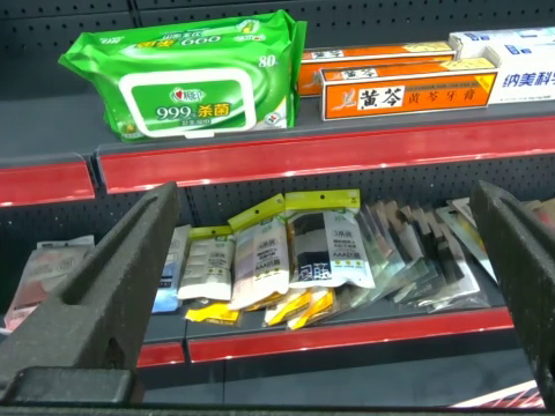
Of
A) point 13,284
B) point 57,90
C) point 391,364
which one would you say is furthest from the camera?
point 391,364

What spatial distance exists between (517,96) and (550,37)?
0.082 m

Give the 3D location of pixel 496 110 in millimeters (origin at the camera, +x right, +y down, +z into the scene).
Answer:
(243, -109, 417)

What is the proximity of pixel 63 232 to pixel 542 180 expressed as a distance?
1.103 m

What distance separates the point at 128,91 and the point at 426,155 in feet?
0.995

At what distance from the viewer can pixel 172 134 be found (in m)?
0.387

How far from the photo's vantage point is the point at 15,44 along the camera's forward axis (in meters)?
0.597

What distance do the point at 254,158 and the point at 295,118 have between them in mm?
63

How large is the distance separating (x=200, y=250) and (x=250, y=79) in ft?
1.640

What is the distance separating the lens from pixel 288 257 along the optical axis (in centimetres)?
71.3

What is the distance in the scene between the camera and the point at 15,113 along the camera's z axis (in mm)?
481

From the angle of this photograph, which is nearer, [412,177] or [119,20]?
[119,20]

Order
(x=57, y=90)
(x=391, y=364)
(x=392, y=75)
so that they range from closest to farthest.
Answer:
(x=392, y=75) → (x=57, y=90) → (x=391, y=364)

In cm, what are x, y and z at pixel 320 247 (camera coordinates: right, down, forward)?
(7.7, 7.2, 69.2)

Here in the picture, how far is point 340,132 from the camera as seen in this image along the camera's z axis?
40.2cm

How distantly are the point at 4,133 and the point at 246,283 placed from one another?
42.6 centimetres

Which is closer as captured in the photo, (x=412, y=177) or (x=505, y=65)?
(x=505, y=65)

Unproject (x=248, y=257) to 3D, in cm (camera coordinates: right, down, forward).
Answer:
(-5.7, 9.5, 74.5)

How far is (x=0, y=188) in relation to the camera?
0.410 metres

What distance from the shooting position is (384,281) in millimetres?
694

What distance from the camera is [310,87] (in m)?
0.435

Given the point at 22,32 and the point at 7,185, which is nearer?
the point at 7,185

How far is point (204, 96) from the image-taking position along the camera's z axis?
1.148 ft
